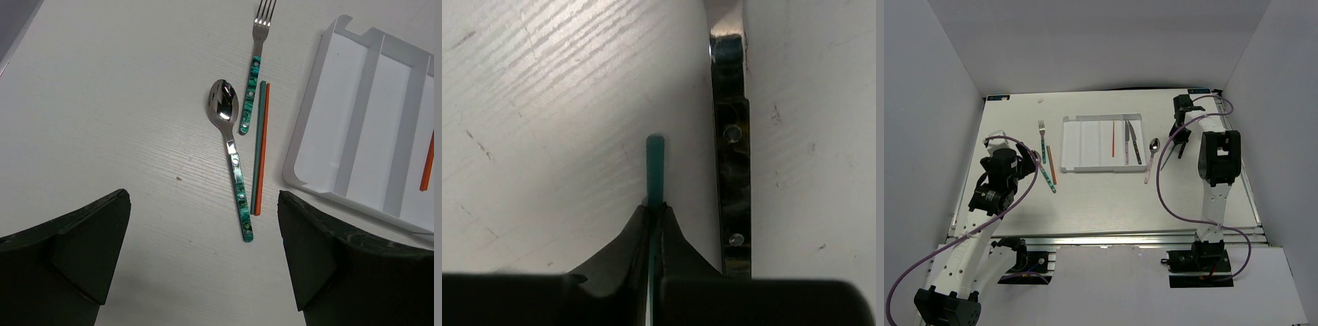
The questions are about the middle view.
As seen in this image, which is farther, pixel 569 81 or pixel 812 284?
pixel 569 81

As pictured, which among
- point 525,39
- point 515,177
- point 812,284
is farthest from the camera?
point 515,177

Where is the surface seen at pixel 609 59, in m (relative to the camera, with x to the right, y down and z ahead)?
(-0.017, -0.036, 0.124)

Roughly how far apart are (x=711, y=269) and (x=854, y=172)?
0.090m

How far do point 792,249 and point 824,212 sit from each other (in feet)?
0.072

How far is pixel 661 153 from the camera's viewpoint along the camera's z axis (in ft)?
0.451

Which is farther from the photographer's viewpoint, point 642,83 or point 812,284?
point 642,83

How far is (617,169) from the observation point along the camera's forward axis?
141 millimetres

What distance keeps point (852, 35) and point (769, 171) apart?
0.182 ft

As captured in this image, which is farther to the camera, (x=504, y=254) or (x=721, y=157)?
(x=504, y=254)

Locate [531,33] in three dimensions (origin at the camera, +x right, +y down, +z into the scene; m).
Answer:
(-0.043, -0.044, 0.121)

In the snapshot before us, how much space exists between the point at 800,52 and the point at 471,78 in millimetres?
117

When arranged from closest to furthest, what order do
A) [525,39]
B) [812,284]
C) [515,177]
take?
[812,284] < [525,39] < [515,177]

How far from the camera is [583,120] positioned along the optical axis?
0.133 metres

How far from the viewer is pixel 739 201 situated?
0.444 ft

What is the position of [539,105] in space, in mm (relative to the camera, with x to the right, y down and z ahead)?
(-44, -21, 131)

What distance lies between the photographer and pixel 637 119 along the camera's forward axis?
13.2cm

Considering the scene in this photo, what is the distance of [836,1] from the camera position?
0.114 meters

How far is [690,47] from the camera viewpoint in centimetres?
12.1

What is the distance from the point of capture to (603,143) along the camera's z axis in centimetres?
13.7

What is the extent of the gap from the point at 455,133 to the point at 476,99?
0.017 m

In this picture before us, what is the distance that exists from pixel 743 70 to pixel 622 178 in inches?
2.44

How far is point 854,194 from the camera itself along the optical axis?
0.142m
